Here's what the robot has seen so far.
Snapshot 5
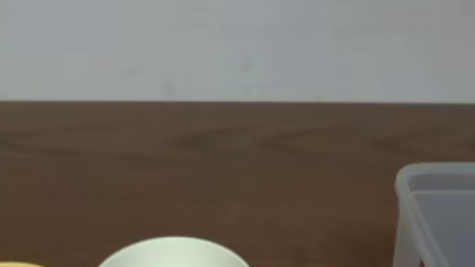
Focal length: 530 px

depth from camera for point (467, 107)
61.8 cm
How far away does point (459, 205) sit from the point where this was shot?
30.4 cm
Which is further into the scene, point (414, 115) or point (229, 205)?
point (414, 115)
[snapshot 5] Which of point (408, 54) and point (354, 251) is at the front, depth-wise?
point (354, 251)
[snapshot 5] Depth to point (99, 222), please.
41.2 cm
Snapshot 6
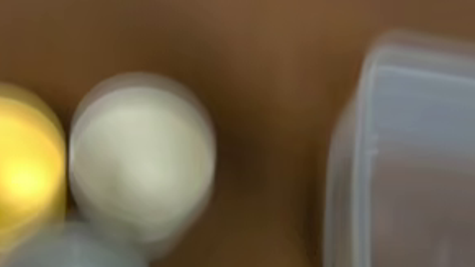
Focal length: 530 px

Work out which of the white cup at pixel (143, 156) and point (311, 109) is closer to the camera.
the white cup at pixel (143, 156)
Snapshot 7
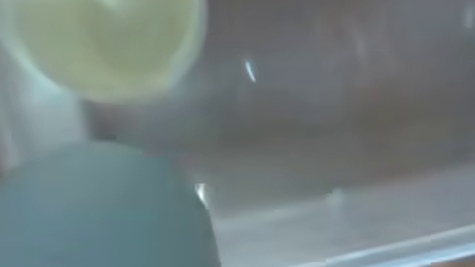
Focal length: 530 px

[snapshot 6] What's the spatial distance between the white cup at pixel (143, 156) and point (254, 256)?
10.8 cm
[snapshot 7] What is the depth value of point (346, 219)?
29.0 cm
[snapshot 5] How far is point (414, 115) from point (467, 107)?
7.0 cm
